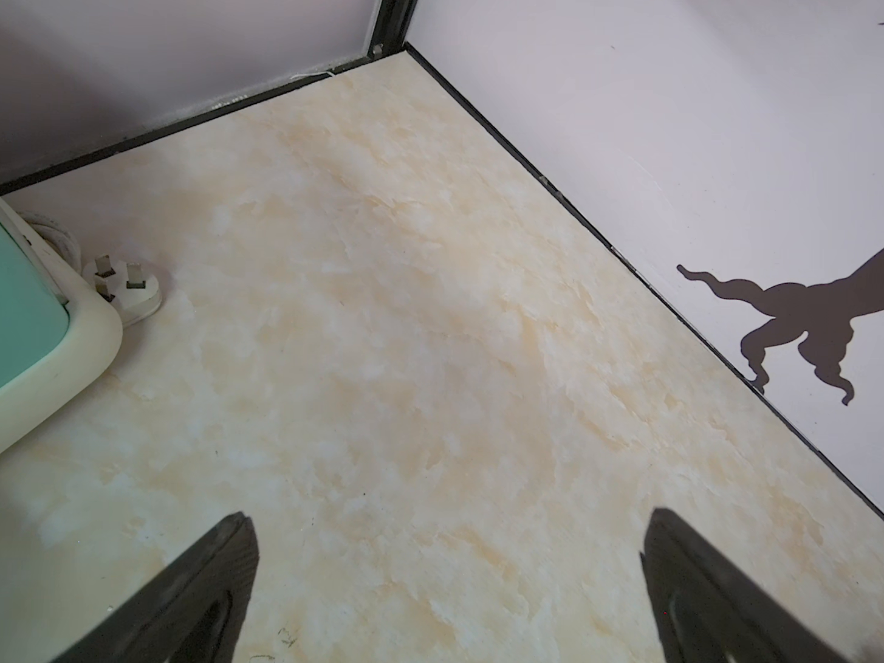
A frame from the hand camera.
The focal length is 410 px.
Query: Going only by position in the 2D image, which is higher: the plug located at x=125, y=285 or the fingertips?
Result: the plug located at x=125, y=285
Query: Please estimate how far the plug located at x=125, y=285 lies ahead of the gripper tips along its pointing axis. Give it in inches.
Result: 6.0 inches
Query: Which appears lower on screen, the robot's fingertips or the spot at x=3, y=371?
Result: the robot's fingertips
